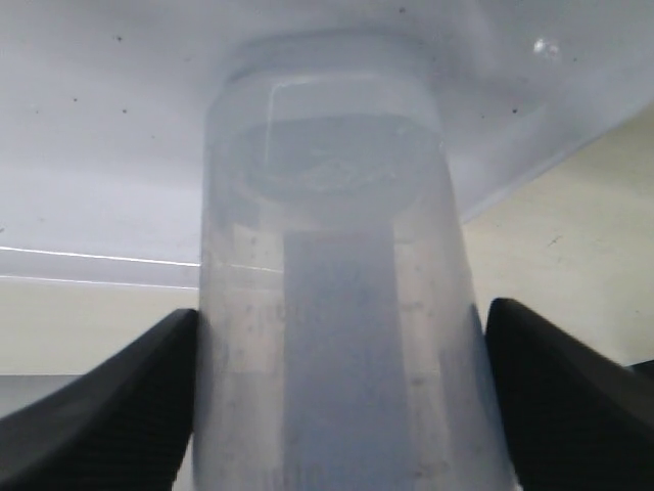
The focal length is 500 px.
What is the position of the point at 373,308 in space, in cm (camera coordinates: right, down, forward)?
(0.9, 1.7, 9.9)

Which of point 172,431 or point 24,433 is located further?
point 172,431

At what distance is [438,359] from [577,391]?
2.7 centimetres

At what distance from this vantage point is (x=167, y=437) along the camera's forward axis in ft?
0.312

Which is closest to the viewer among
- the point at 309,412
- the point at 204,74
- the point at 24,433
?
the point at 24,433

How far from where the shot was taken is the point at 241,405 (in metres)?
0.095

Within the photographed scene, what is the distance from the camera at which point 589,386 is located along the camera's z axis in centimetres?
7.8

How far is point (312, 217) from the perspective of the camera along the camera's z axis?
0.347 ft

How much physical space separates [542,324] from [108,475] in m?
0.081

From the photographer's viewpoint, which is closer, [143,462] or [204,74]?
[143,462]

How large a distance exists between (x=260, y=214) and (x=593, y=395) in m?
0.069

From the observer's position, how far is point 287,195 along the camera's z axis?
0.109 m

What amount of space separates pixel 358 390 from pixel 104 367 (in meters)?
0.044

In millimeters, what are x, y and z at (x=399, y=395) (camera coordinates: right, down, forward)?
(13, 32, 93)

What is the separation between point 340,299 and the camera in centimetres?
9.8

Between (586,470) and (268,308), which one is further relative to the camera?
(268,308)

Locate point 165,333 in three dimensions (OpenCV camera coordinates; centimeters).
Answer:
(-3.2, 2.2, 9.9)

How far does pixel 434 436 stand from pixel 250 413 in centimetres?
3.4

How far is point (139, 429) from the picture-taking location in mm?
82

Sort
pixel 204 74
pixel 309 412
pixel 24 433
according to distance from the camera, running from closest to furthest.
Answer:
pixel 24 433 → pixel 309 412 → pixel 204 74

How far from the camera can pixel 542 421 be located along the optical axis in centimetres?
9.0

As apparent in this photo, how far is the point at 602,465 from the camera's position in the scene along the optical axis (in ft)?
0.229
